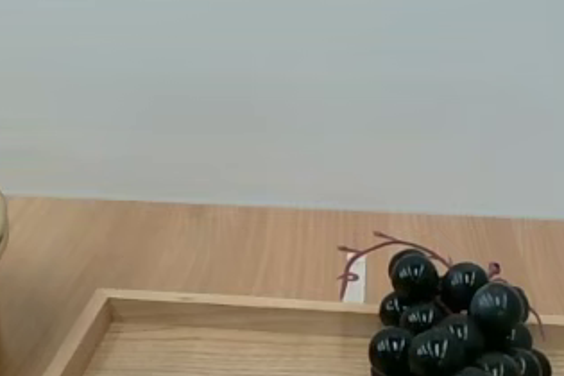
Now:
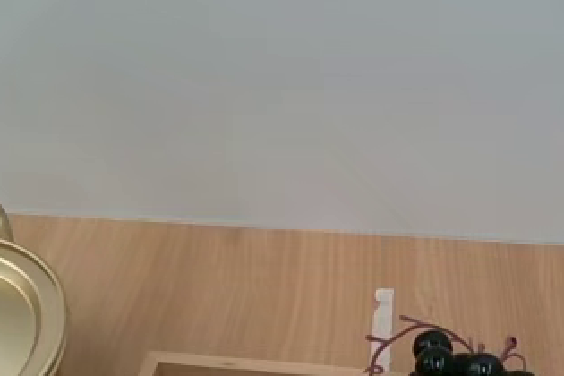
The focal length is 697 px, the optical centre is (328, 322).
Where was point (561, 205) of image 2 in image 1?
[536, 172]
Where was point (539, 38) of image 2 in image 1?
out of view
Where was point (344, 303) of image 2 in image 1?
[314, 264]
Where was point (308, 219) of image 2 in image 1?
[277, 194]
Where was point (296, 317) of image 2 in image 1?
[262, 275]
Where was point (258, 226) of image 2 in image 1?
[224, 203]
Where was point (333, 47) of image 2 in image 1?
out of view
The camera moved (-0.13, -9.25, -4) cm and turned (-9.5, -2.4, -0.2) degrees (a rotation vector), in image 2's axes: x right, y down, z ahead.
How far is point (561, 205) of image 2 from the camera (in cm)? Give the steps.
Match in image 1: (536, 172)
Lens distortion: small
Without the rotation = (536, 172) rotated by (9.5, 2.4, 0.2) degrees = (581, 43)
Shift in y = 43 - 205 = -162 px
Pixels from centre = 43 - 322 = -279 px
Depth = (focal length · move down - pixels from centre · move ahead) / shift = (697 · (-9.25) - (-279) · (-4)) / (-162) = (-6447.25 - 1116) / (-162) = -7563.25 / (-162) = 46.7 cm
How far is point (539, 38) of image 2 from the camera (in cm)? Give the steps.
Match in image 1: out of view, so can't triangulate
Estimated depth ≈ 38.7 cm
